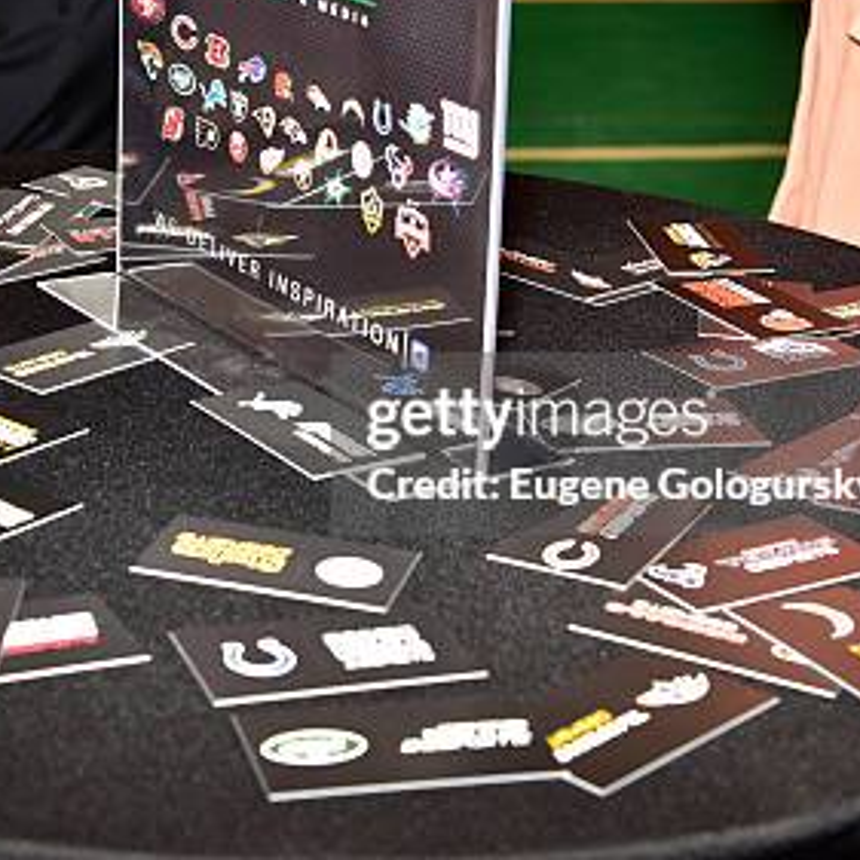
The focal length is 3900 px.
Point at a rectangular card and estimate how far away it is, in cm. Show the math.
Position in the image: (390, 745)
Edge pixels: (246, 751), (537, 742)
Size in the image = sqrt((537 - 246)^2 + (751 - 742)^2) = 291 px
Real size ≈ 9.9 cm
Depth = focal length * real size / size in the image = 3900 * 9.9 / 291 = 132.7 cm
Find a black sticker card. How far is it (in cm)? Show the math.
Position in the image: (276, 564)
Edge pixels: (145, 549), (408, 579)
Size in the image = sqrt((408 - 145)^2 + (579 - 549)^2) = 265 px
Real size ≈ 9.8 cm
Depth = focal length * real size / size in the image = 3900 * 9.8 / 265 = 144.2 cm
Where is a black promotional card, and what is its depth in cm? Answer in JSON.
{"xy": [307, 87], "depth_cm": 158.9}
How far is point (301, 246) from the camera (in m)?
1.605
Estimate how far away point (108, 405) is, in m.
1.597
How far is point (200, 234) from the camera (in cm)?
167.1
